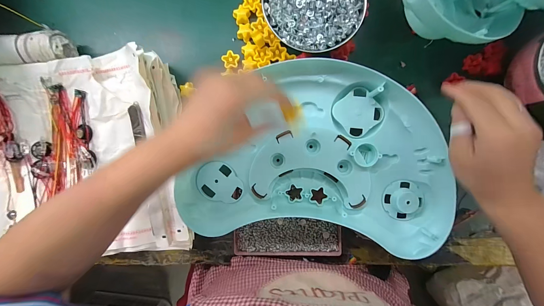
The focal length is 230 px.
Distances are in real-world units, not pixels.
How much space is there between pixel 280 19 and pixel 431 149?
0.258 meters

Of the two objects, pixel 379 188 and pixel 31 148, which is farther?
pixel 31 148

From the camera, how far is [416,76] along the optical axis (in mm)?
339

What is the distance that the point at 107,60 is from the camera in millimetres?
346

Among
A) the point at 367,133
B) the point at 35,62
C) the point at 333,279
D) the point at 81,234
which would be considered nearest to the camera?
the point at 81,234

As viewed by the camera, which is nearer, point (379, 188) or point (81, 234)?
point (81, 234)

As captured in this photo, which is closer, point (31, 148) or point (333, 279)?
point (333, 279)

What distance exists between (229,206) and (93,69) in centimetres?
28.2

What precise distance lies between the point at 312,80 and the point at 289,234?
0.226 metres

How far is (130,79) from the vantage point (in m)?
0.351

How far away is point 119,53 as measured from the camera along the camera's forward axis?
1.118 ft

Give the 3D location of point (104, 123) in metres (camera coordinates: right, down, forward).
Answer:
(-0.253, -0.044, 0.346)

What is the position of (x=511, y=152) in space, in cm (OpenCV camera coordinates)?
(21.2, -0.1, 20.3)

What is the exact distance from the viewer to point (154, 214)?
0.331 metres

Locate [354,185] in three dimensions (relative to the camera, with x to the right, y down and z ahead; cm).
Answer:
(11.1, 4.4, 30.7)

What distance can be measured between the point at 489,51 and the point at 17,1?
2.320 ft

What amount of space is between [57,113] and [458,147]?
52.9cm

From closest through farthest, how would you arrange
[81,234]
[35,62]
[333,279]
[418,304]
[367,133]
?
1. [81,234]
2. [333,279]
3. [367,133]
4. [35,62]
5. [418,304]

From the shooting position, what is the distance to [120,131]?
1.149 feet

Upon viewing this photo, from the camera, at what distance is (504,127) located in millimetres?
203

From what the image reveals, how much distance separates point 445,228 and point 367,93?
0.191 m

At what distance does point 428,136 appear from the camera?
0.927 ft

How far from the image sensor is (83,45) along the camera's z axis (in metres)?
0.371
